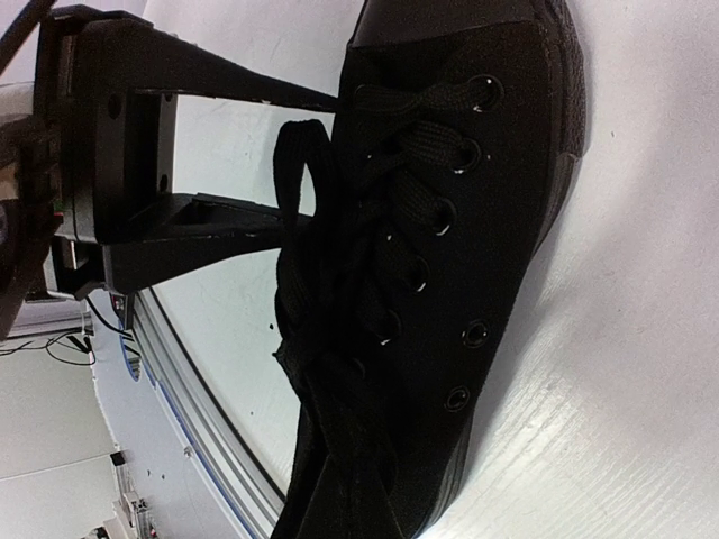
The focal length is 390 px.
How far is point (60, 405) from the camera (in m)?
1.178
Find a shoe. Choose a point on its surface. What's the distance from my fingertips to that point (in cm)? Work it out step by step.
Where the fingertips would meet: at (359, 463), depth ≈ 9.4 cm
Shoe: at (440, 174), depth ≈ 9.2 cm
Ahead = object depth - fingertip depth = 9.2 - 9.4 = -0.2 cm
Right of the fingertips ≈ 2.0 cm
Down from the fingertips ≈ -7.5 cm
Distance = √(ahead² + right² + down²) = √((-0.2)² + 2.0² + (-7.5)²) = 7.8 cm
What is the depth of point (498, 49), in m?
0.081
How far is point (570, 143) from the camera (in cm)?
9.2
